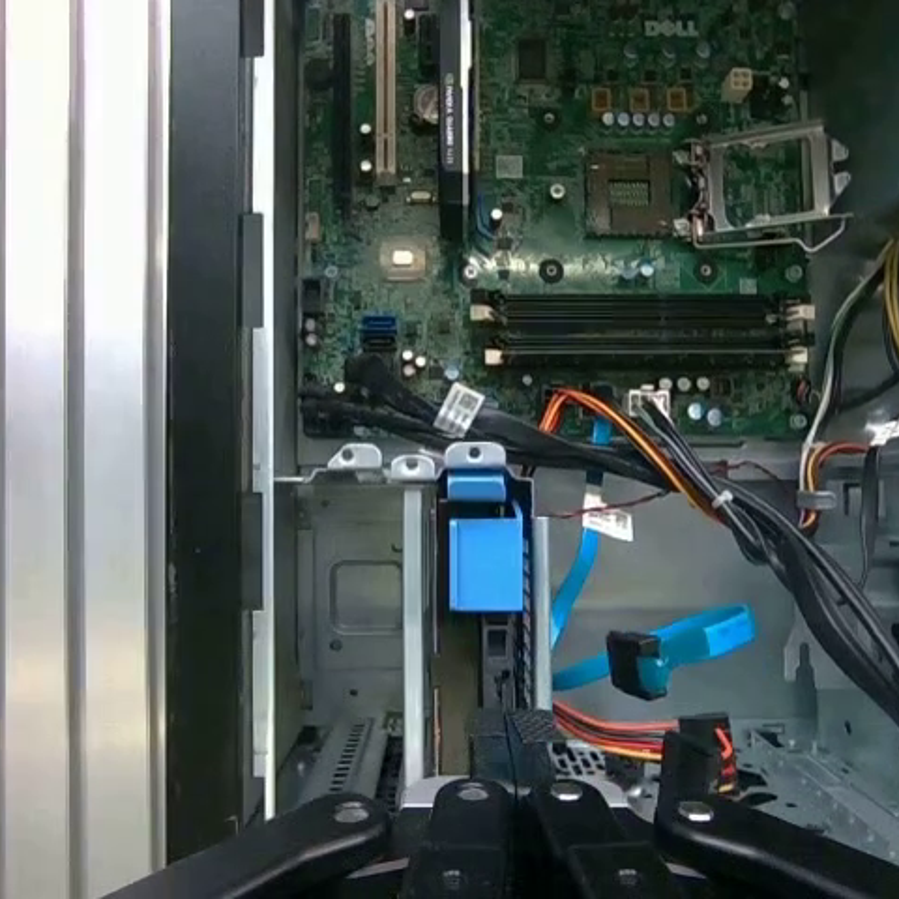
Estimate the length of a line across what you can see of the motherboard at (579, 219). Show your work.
Actual size: about 22.1 cm
Endpoints: (304, 219), (778, 219)
Apparent size = 778 - 304 = 474 px
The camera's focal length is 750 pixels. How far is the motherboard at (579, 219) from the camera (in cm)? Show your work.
Distance from the camera = focal length * actual size / apparent size = 750 * 22.1 / 474 = 35.0 cm
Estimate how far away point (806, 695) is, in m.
0.368
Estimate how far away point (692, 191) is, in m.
0.358
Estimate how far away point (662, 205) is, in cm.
35.6
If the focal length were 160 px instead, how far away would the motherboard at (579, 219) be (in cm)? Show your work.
Distance from the camera = focal length * actual size / apparent size = 160 * 22.1 / 474 = 7.5 cm
